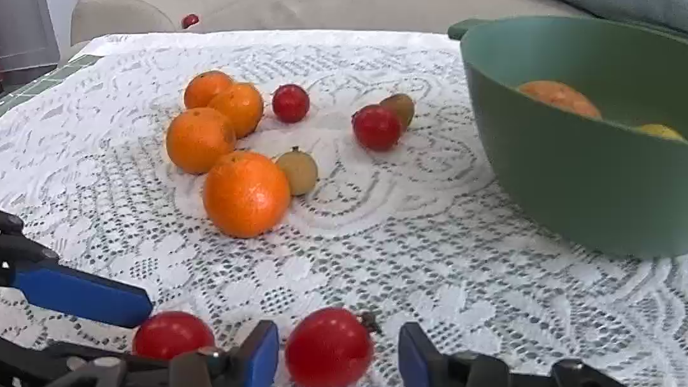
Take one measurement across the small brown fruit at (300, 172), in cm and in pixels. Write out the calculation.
True span ≈ 2.6 cm
Endpoints: (290, 152), (310, 191)
Span in the image = √((310 − 290)² + (191 − 152)²) = 44 px
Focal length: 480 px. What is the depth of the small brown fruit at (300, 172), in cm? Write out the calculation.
Depth = focal length × true span ÷ span in the image = 480 × 2.6 ÷ 44 = 28.4 cm
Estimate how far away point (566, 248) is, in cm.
22.4
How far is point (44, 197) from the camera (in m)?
0.31
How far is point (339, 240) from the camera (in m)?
0.24
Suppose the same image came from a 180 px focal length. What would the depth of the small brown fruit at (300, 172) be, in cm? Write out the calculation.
Depth = focal length × true span ÷ span in the image = 180 × 2.6 ÷ 44 = 10.6 cm
